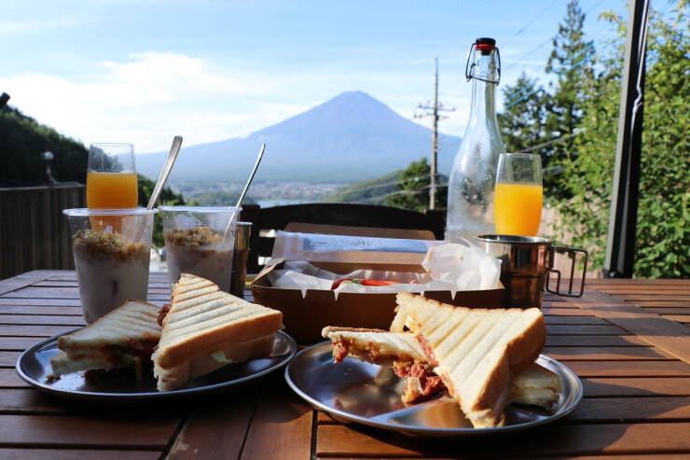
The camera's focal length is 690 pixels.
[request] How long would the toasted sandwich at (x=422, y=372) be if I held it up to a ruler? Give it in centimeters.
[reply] 18.6 centimeters.
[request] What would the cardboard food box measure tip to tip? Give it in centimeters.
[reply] 23.0 centimeters.
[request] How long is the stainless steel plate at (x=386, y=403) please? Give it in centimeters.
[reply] 20.7 centimeters.
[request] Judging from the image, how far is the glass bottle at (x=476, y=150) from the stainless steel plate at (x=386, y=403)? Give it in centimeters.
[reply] 50.3 centimeters.
